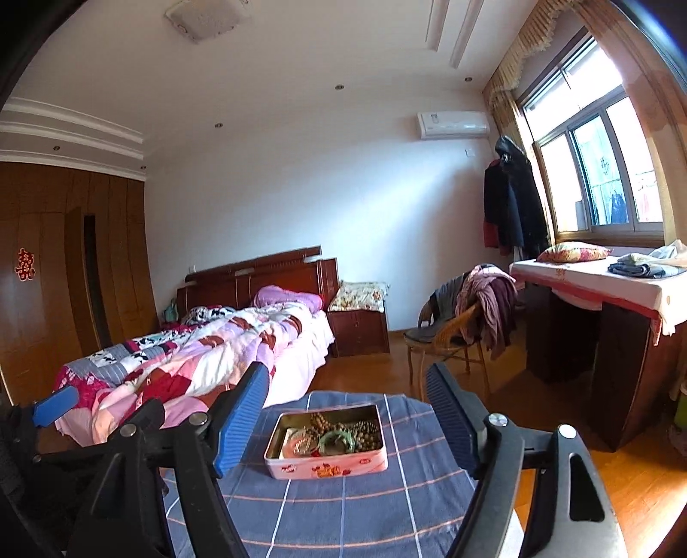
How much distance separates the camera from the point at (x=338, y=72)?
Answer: 6.3 ft
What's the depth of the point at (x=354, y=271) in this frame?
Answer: 8.6 ft
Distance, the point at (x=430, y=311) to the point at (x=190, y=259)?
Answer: 9.3 ft
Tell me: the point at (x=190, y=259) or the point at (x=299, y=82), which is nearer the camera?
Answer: the point at (x=299, y=82)
